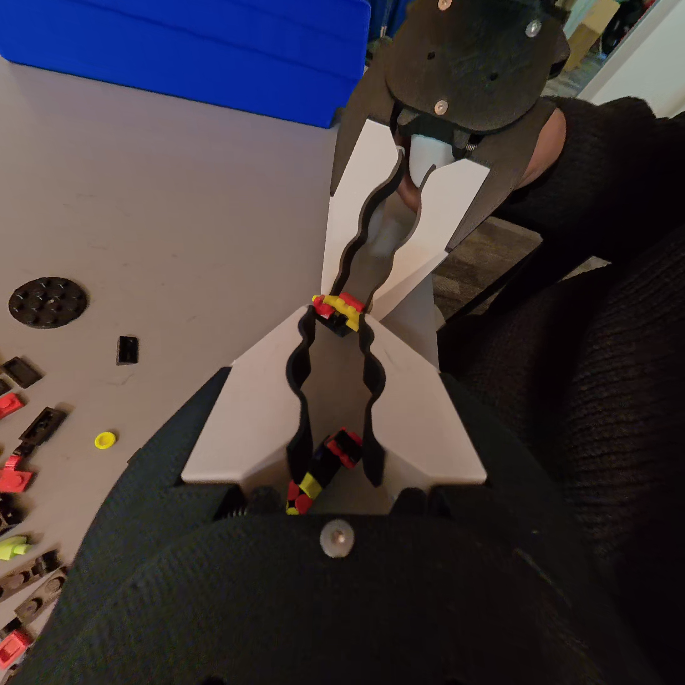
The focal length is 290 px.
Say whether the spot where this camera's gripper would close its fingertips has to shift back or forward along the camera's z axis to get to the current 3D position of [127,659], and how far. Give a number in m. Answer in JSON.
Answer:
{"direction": "back", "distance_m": 0.115}

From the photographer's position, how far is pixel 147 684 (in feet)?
0.120

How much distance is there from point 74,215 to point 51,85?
13.6 cm

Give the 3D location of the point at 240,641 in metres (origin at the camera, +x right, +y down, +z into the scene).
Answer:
(-0.014, 0.041, 0.040)

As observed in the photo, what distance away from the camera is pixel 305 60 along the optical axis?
25.0cm

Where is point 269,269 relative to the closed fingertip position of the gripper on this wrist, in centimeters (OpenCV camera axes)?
(-5.5, -4.0, 6.1)

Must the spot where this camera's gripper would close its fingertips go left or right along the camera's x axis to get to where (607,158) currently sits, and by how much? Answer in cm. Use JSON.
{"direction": "right", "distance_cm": 19.3}

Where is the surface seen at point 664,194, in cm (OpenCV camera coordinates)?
(24.4, -11.2, 21.7)

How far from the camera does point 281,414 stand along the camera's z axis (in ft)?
0.259

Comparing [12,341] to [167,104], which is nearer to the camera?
[12,341]

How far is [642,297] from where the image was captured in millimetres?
160

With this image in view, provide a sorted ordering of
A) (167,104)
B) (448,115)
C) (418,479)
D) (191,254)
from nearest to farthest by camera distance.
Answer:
(418,479)
(448,115)
(191,254)
(167,104)

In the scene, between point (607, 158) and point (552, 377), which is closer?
point (552, 377)

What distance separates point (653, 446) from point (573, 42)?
499.9cm

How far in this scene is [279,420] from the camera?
0.253 feet

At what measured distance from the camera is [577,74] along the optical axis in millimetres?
3400

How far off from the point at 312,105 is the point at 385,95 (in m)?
0.191

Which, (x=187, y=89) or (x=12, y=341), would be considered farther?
(x=187, y=89)

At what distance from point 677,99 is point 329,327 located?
3.090 meters

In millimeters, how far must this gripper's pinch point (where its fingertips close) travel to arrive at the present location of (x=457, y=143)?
97

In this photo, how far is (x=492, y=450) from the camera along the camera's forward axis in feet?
0.228

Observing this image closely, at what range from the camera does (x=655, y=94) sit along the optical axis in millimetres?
1868

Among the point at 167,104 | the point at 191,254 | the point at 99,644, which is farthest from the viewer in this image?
the point at 167,104

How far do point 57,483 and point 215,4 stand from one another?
1.058 feet

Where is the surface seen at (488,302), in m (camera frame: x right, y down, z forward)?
(0.634, -0.173, 1.247)

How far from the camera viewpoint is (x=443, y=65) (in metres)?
0.130

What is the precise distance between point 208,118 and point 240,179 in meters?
0.080
